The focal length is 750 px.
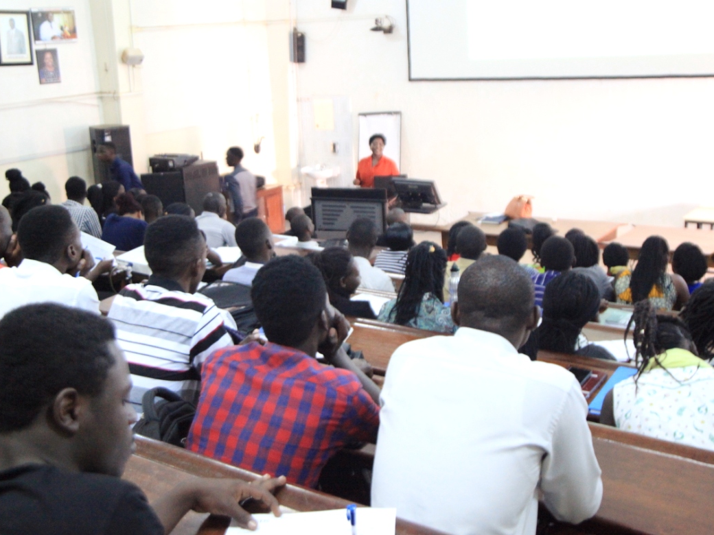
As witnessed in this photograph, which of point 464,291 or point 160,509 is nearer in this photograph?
point 160,509

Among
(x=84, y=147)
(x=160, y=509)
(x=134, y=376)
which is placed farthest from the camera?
(x=84, y=147)

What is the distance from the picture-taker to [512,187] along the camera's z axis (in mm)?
8200

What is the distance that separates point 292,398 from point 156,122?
6.82 meters

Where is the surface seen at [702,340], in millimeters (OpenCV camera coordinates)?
(1063, 225, 2349)

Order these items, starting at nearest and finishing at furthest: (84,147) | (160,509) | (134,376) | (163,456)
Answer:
(160,509), (163,456), (134,376), (84,147)

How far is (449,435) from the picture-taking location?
1377 mm

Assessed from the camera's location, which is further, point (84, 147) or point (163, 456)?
point (84, 147)

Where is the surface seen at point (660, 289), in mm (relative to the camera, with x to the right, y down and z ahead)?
(1488, 110, 3745)

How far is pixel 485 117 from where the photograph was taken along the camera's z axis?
26.9 ft

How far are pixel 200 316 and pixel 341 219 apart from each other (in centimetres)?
341

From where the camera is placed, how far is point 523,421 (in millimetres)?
1343

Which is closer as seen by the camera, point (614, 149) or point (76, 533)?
point (76, 533)

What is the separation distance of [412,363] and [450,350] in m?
0.08

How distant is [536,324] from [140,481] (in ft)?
2.88

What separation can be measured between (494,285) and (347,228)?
3870 mm

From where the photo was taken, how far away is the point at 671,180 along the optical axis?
7390 millimetres

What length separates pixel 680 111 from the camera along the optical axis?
720 cm

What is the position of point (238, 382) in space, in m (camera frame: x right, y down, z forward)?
(-0.26, 0.25, 1.62)

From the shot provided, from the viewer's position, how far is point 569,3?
294 inches

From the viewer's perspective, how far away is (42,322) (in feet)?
3.30

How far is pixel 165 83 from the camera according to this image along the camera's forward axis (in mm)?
7913

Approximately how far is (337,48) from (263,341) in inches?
299
